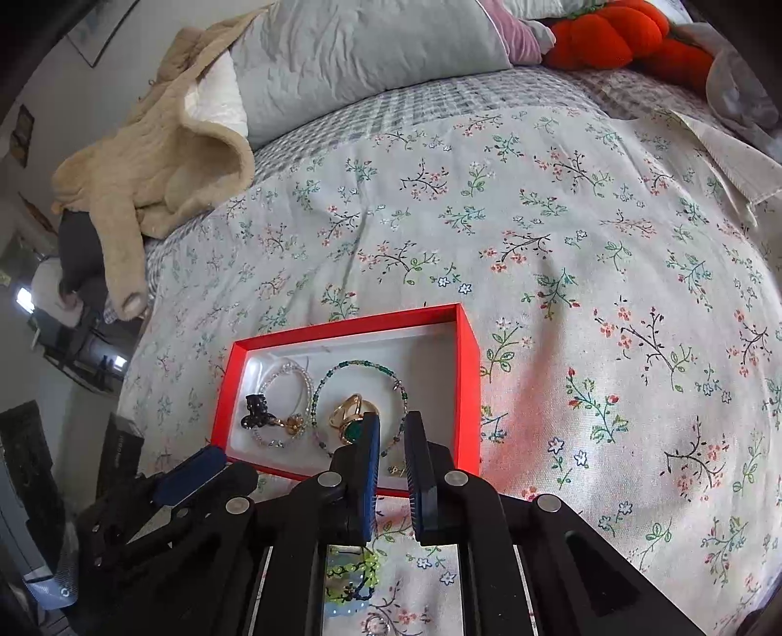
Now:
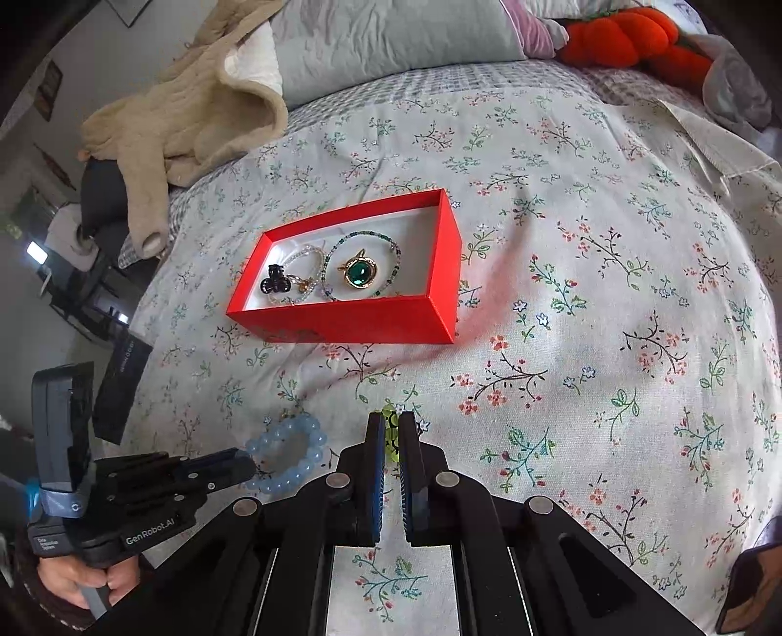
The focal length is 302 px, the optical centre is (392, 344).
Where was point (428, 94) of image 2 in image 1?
[411, 123]
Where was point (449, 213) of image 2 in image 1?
[468, 332]
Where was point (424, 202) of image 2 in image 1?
[434, 318]
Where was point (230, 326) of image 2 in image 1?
hidden
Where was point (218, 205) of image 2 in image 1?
[192, 267]
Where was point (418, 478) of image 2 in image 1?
on the gripper
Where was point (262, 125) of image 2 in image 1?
[229, 173]
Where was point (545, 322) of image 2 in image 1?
[584, 460]
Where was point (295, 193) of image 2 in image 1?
[270, 258]
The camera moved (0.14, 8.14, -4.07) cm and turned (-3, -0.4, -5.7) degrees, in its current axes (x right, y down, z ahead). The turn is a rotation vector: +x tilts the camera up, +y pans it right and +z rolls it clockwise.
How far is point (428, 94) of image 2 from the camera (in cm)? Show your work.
In image 1: (411, 123)
Lens distortion: too large to triangulate
Depth by eye ≈ 34.1 cm
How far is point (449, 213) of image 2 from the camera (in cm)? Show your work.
In image 1: (468, 332)
Lens distortion: too large to triangulate
Depth by eye ≈ 19.4 cm
